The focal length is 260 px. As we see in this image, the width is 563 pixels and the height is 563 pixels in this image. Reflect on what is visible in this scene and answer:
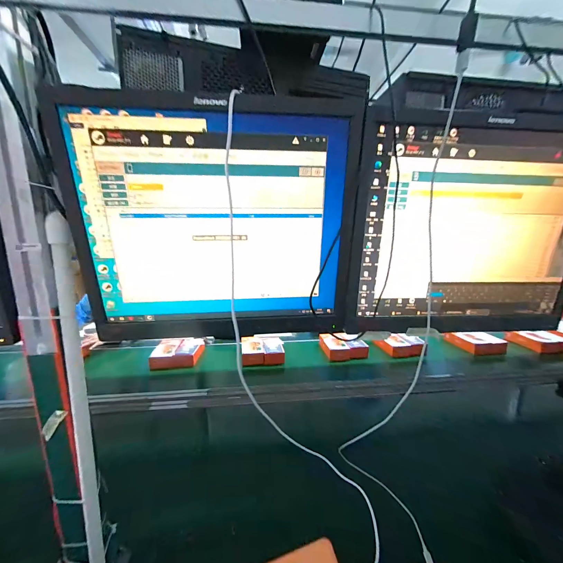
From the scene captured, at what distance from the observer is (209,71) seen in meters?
0.399

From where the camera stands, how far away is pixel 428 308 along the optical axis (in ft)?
1.309

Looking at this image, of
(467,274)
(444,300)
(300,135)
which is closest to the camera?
(300,135)

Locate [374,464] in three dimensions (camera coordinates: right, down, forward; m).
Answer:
(0.277, 0.543, 0.770)

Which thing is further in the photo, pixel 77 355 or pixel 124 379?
pixel 124 379

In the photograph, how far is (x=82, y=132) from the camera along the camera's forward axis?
30.2cm

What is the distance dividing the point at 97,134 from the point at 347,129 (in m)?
0.301

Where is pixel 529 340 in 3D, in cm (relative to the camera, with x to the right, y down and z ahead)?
(123.8, 29.4, 129.4)

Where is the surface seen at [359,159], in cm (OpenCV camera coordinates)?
(10.4, -16.2, 34.5)

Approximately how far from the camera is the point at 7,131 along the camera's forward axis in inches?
12.38

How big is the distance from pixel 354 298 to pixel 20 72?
522 mm

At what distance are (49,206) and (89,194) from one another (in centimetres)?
7.7

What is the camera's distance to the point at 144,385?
4.641 feet

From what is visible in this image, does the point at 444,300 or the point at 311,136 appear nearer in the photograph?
the point at 311,136

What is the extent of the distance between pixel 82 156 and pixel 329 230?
32.0 centimetres

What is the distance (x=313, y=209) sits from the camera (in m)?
0.361

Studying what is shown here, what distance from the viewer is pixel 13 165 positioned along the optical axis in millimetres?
324

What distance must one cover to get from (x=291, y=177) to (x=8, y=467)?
830 mm

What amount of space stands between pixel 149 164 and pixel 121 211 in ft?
0.233

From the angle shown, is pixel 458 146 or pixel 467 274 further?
pixel 467 274

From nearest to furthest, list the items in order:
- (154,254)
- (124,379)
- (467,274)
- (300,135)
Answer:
(300,135)
(154,254)
(467,274)
(124,379)

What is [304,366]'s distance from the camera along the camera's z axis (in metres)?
1.313

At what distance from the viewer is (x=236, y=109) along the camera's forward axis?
12.14 inches
